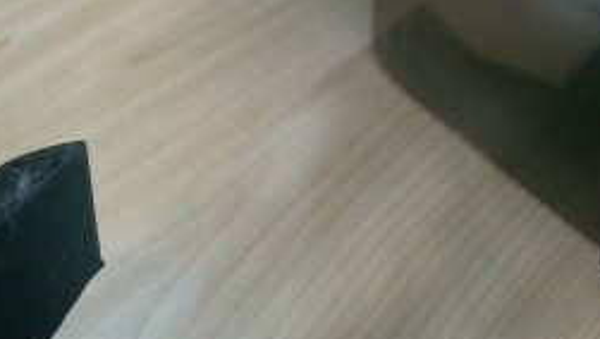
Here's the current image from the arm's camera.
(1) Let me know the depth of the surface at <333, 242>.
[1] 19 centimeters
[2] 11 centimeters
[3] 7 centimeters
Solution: 1
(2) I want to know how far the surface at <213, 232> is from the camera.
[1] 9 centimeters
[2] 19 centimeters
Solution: 2
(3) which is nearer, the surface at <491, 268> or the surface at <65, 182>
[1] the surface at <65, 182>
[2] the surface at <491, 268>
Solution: 1
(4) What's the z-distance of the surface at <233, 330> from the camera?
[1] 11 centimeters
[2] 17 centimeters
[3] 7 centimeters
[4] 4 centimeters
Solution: 2
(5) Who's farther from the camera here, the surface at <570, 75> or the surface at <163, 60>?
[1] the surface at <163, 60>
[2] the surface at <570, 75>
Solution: 1
